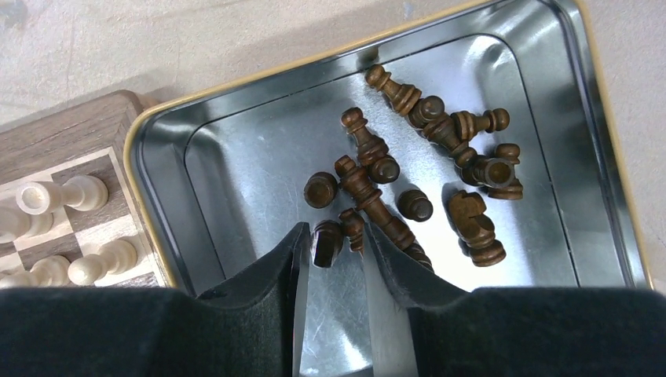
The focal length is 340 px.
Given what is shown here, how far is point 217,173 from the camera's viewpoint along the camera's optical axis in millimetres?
182

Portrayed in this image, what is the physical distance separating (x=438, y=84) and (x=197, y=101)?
11.7 centimetres

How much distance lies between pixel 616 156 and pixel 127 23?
0.771 ft

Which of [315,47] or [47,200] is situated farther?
[315,47]

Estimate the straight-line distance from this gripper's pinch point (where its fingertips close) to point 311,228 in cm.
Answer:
3.7

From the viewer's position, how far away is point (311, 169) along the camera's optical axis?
0.18 m

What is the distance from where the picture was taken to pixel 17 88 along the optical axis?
183 millimetres

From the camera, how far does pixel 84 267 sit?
0.14m

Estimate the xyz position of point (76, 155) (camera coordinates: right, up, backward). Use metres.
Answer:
(-0.125, 0.018, -0.160)

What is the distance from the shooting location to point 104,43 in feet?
0.59

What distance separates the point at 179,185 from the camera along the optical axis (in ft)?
0.54

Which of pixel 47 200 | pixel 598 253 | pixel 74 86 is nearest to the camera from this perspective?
pixel 47 200

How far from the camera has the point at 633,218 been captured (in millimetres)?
126

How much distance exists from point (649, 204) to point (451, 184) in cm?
11.0

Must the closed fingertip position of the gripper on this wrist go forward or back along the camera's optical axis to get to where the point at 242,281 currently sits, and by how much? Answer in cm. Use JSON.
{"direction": "back", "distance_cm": 6.7}

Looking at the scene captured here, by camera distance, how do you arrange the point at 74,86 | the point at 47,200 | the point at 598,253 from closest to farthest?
the point at 47,200 → the point at 598,253 → the point at 74,86

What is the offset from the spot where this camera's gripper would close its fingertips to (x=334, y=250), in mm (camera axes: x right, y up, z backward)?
(0, -12, -12)

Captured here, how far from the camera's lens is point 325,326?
18.9cm

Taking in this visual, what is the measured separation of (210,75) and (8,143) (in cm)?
9.9

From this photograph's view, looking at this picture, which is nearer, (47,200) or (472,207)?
(47,200)

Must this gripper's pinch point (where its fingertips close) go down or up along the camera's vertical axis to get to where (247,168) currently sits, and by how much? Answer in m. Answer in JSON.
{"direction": "up", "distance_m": 0.029}

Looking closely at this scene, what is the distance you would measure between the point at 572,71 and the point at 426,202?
78 mm

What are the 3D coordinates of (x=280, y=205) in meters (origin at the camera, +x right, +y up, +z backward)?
(-0.032, -0.006, -0.184)

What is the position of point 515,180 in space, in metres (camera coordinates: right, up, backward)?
(0.086, 0.007, -0.166)

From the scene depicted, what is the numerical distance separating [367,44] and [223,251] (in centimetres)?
12.8

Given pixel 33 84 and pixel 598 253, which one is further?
pixel 33 84

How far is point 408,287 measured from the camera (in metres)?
0.08
